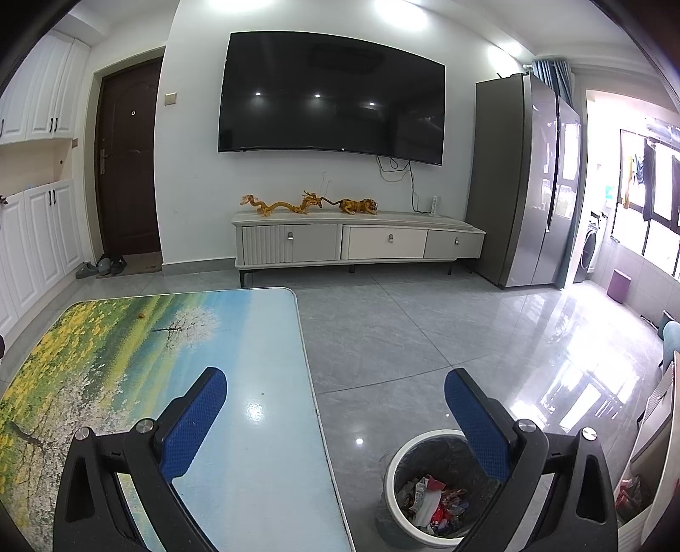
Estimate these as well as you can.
Please determine how far apart the grey fridge near (x=527, y=183) and the surface at (x=174, y=388) are. (Unit: metres) Format: JSON Answer: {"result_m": 2.053}
In three-dimensional space, how far apart are the surface at (x=368, y=298) and the white trash bin near (x=398, y=461)? (Unit: metres) Format: JSON Answer: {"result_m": 1.132}
Based on this photo, what's the distance between the surface at (x=229, y=320) and the surface at (x=195, y=475)? (Unit: metres) Format: JSON Answer: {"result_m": 0.267}
What is the depth value of the white trash bin near (x=398, y=461)? (Unit: metres) Format: JSON Answer: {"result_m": 0.385}
Where along the depth axis is the surface at (x=195, y=475), counting from the camera? (Unit: metres) Format: JSON Answer: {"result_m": 0.175}
